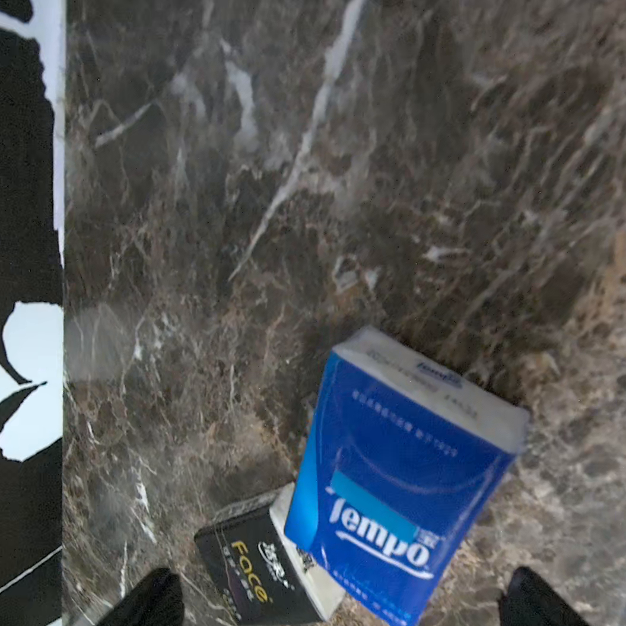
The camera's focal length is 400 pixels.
Q1. From the camera's view, can you rule out the blue pack at (x=402, y=481) being to the left of the black pack at (x=260, y=562)?
A1. Yes.

Q2. Poking the blue pack at (x=402, y=481) so it drifts toward the black pack at (x=260, y=562): right or left side, as the camera sees it?
A2. Right.

Q3. If a depth map placed the black pack at (x=260, y=562) at the distance where the blue pack at (x=402, y=481) really is, would the mapped distance for the black pack at (x=260, y=562) be too high or too low?
A3. Too low.

Q4. Suppose the blue pack at (x=402, y=481) and the black pack at (x=260, y=562) were shifted, keeping their distances from the camera, so it looked straight through both. Which would be at the back, the black pack at (x=260, y=562) or the blue pack at (x=402, y=481)?
A4. The black pack.

